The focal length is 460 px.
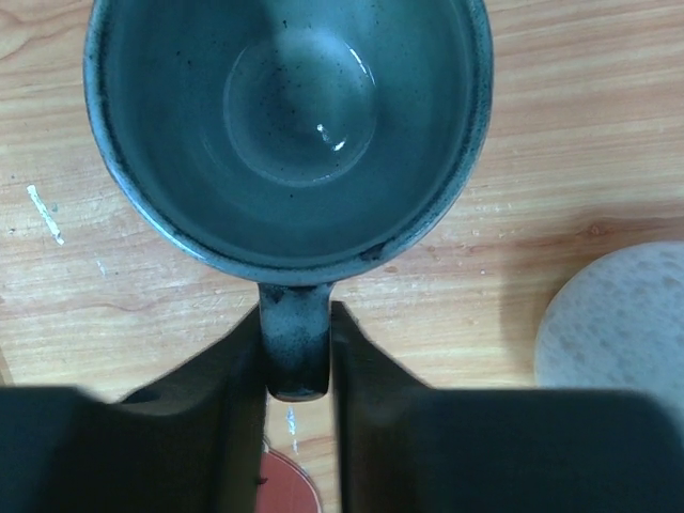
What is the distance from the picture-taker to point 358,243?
0.362 ft

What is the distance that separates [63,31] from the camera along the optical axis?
0.159 meters

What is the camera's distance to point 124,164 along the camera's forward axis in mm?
92

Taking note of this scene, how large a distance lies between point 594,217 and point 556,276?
0.097 feet

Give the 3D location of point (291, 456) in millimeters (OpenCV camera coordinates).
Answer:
(-26, 100, 229)

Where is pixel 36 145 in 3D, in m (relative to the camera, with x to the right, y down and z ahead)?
(-0.118, -0.043, 0.171)

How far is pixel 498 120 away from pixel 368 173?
0.082m

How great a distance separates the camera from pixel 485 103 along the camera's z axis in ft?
0.331

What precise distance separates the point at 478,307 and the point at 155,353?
0.147m

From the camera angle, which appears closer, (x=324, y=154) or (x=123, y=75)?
(x=123, y=75)

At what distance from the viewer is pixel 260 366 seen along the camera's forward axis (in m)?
0.105

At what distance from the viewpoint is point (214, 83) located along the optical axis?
120 mm

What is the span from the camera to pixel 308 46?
0.126 m

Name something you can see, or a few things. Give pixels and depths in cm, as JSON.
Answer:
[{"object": "speckled white mug", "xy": [663, 331], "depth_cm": 14.5}, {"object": "dark grey glazed ceramic mug", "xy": [289, 118], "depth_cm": 13.1}]

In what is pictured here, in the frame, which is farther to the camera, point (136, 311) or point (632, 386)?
point (136, 311)

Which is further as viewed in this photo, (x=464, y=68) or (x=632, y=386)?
(x=632, y=386)

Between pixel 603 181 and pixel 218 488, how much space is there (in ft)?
0.636

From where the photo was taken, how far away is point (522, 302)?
21.1 centimetres
